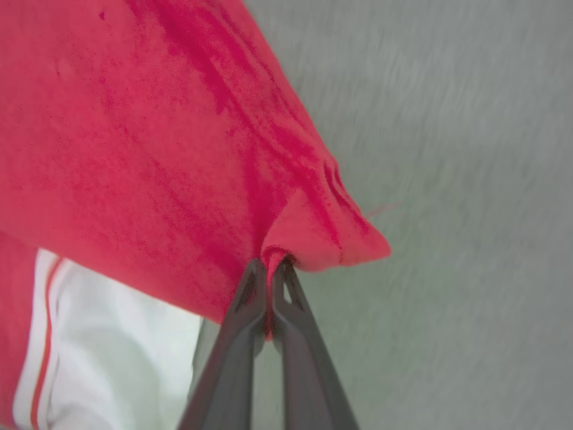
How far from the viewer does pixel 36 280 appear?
151 millimetres

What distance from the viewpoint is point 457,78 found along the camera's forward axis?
151 millimetres

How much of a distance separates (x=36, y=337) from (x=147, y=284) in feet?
0.26

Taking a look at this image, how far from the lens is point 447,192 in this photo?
15.9 centimetres

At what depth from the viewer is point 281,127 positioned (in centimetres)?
13.7

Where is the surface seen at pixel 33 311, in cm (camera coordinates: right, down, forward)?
(-14.4, 5.5, 15.3)

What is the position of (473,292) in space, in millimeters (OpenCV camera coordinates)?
(103, 43, 171)

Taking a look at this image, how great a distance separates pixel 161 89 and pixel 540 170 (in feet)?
0.66

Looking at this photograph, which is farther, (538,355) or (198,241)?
(538,355)

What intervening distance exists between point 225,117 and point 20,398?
0.21 metres

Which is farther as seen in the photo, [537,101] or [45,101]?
[537,101]

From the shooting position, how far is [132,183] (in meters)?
0.14

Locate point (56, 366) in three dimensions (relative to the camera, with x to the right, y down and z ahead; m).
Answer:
(-0.133, 0.088, 0.156)

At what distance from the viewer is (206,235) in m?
0.14

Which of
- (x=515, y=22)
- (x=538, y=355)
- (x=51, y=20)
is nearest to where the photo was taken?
(x=51, y=20)

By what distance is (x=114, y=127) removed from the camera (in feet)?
0.45

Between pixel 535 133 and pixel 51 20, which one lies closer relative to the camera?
pixel 51 20

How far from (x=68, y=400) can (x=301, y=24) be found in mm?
240

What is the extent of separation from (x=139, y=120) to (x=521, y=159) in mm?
198

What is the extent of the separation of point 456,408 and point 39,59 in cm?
30.1

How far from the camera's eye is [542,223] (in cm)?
17.1

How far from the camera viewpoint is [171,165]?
0.14 m

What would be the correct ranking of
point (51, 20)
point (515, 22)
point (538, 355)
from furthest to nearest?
point (538, 355), point (515, 22), point (51, 20)
